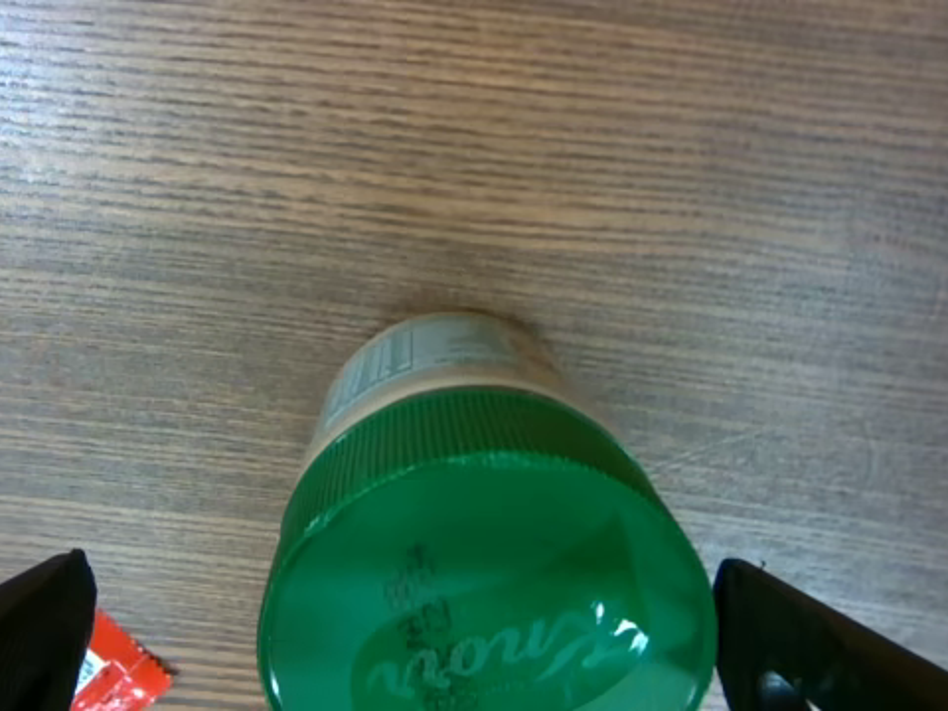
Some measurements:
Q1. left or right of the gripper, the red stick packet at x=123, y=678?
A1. left

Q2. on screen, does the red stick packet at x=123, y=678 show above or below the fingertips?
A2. below

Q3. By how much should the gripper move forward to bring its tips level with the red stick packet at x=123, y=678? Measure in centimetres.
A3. approximately 6.3 centimetres

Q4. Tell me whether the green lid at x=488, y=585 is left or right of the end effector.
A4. right

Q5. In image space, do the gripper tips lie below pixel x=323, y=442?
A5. yes

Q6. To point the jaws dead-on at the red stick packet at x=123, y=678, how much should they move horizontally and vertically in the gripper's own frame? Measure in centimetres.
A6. left: 8.5 centimetres; down: 9.9 centimetres

